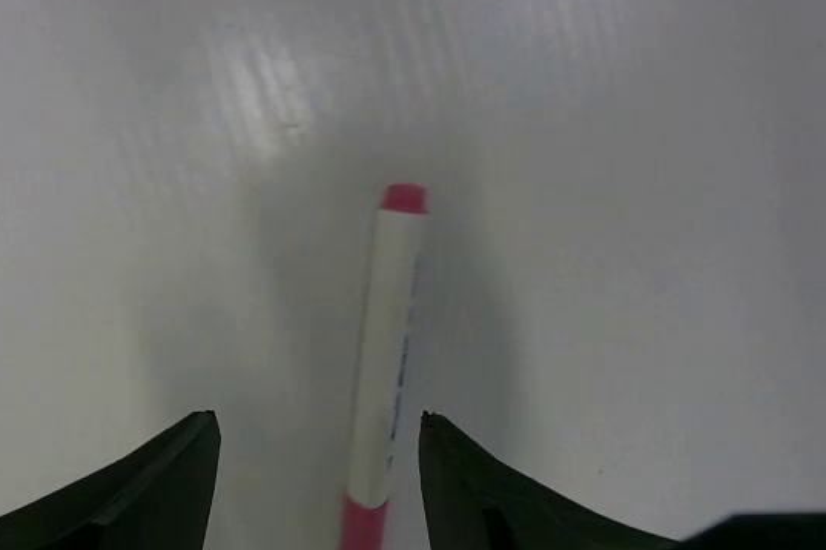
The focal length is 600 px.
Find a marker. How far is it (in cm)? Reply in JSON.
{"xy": [401, 217], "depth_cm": 15.8}
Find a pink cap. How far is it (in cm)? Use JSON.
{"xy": [363, 523], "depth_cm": 18.7}
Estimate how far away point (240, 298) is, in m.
0.17
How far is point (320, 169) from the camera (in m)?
0.16
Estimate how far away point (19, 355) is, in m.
0.17
